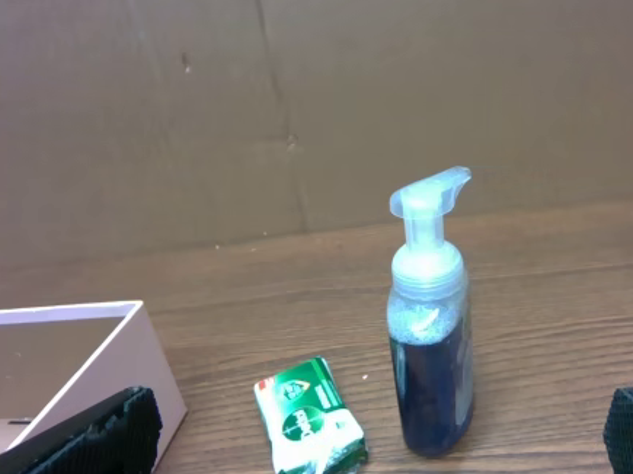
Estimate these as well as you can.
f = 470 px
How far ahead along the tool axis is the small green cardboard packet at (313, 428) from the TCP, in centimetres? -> Approx. 15.1 cm.
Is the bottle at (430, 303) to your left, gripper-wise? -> No.
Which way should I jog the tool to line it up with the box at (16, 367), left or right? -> Left.
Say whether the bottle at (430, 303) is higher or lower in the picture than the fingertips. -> Higher.
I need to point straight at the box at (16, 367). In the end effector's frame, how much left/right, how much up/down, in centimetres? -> 27.2 cm left and 16.0 cm down.
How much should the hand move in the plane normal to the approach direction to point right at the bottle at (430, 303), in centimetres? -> 2.9 cm right and 6.9 cm down.
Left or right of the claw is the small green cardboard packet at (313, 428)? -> Left.
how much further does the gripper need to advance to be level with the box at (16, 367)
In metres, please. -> Approx. 0.207 m.
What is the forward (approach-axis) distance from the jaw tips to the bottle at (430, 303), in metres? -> Approx. 0.155 m.
